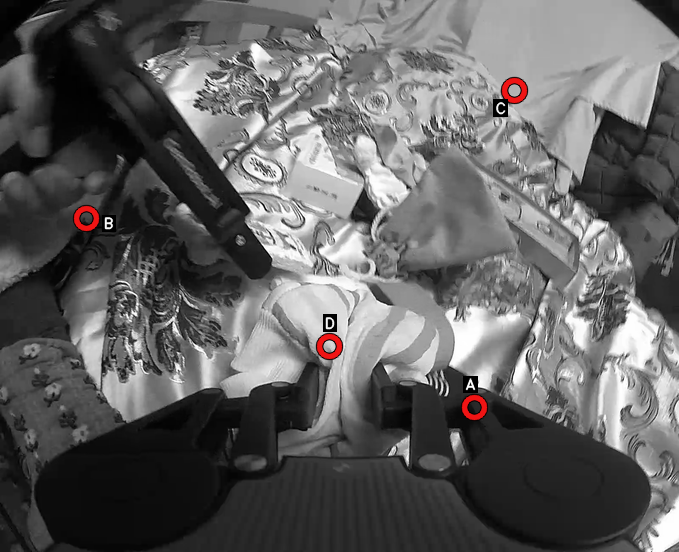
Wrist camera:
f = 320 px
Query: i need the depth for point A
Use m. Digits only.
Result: 0.077
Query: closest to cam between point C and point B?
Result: point B
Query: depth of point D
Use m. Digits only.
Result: 0.127
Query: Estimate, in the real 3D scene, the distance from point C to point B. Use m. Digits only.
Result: 1.270
